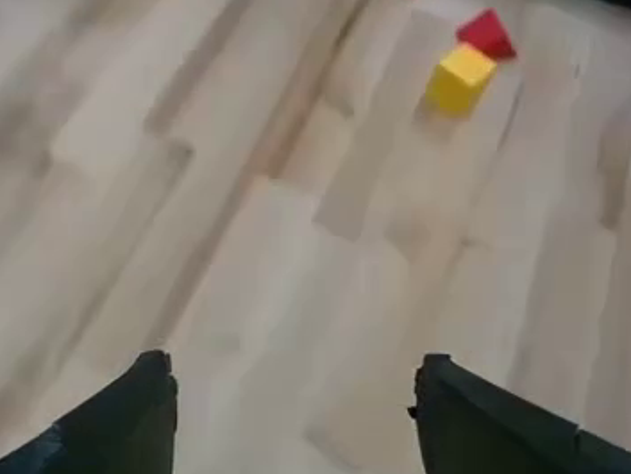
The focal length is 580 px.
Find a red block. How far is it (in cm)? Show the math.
Location: (483, 33)
Edges: (473, 20), (500, 60)
Span in the image = √((500 − 473)² + (60 − 20)²) = 48 px
True span ≈ 3.6 cm
Distance = focal length × true span ÷ span in the image = 580 × 3.6 ÷ 48 = 43.5 cm
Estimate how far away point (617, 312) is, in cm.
33.7
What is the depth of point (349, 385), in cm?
31.1
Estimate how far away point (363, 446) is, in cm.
29.7
